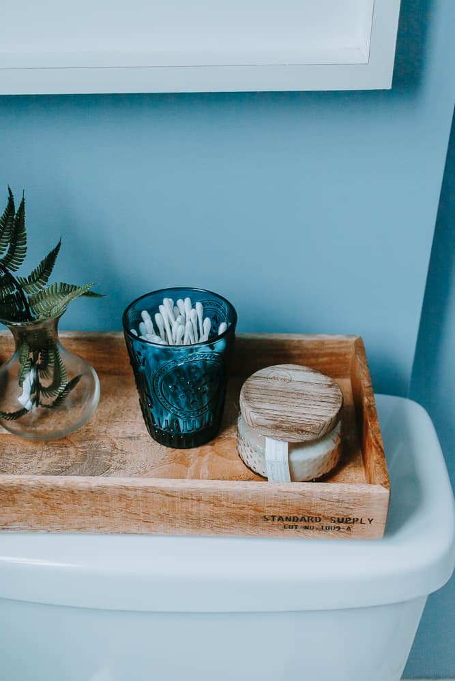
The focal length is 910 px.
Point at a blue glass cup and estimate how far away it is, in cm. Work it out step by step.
Pixel: (181, 370)
Endpoints: (179, 287), (182, 448)
Size in pixels = sqrt((182 - 179)^2 + (448 - 287)^2) = 161 px
Real size ≈ 12.5 cm
Distance from the camera = focal length * real size / size in pixels = 910 * 12.5 / 161 = 70.7 cm
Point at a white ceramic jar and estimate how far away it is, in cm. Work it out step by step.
Pixel: (289, 423)
Endpoints: (285, 364), (295, 480)
Size in pixels = sqrt((295 - 285)^2 + (480 - 364)^2) = 116 px
Real size ≈ 8.7 cm
Distance from the camera = focal length * real size / size in pixels = 910 * 8.7 / 116 = 68.2 cm
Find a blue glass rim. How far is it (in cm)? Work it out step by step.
Pixel: (179, 289)
Endpoints: (121, 319), (236, 313)
Size in pixels = sqrt((236 - 121)^2 + (319 - 313)^2) = 115 px
Real size ≈ 8.8 cm
Distance from the camera = focal length * real size / size in pixels = 910 * 8.8 / 115 = 69.6 cm
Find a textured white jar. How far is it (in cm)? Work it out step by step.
Pixel: (298, 452)
Endpoints: (238, 447), (339, 457)
Size in pixels = sqrt((339 - 238)^2 + (457 - 447)^2) = 101 px
Real size ≈ 7.6 cm
Distance from the camera = focal length * real size / size in pixels = 910 * 7.6 / 101 = 68.5 cm
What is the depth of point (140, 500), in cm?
66.7
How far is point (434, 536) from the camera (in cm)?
69.1
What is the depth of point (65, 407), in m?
0.74
